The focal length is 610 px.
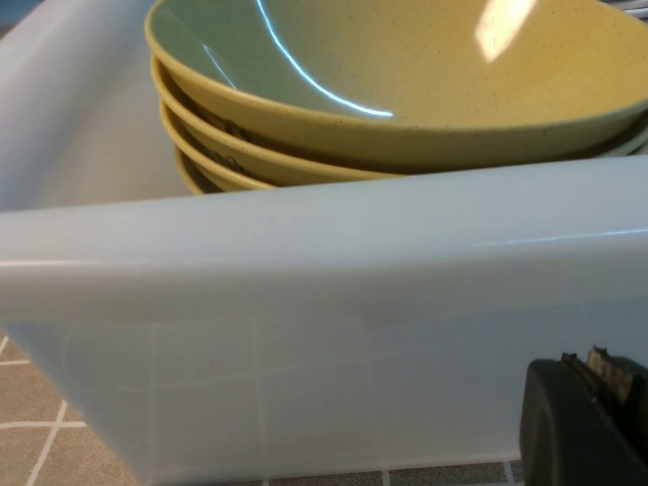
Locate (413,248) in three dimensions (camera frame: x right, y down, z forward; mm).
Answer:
(17, 1, 116)

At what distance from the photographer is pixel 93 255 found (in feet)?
0.405

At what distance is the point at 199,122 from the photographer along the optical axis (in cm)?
20.1

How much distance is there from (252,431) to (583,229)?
13.2 centimetres

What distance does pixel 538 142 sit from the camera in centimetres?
17.5

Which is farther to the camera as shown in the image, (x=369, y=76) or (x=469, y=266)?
(x=369, y=76)

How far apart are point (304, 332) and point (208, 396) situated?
0.045 meters

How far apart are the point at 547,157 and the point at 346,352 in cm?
8.3

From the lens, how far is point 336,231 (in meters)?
0.121

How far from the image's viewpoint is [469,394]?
18.5 centimetres

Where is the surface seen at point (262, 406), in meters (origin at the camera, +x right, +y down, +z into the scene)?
(-0.019, 0.051, 0.192)

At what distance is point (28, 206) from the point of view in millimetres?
203

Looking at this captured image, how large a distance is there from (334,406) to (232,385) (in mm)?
32

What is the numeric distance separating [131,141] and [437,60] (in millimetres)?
165

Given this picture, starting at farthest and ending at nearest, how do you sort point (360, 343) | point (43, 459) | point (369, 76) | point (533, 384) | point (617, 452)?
point (369, 76)
point (43, 459)
point (360, 343)
point (533, 384)
point (617, 452)

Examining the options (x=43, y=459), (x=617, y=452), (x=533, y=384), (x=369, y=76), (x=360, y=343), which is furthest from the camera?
(x=369, y=76)

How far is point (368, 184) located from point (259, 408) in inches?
3.71

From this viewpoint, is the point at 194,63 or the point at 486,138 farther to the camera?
the point at 194,63

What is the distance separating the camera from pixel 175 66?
20.2 centimetres

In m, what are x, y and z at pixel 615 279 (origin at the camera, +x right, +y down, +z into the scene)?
(0.057, 0.007, 0.118)

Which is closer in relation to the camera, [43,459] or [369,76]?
[43,459]

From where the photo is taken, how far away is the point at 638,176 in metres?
0.123

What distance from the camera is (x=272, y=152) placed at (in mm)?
187
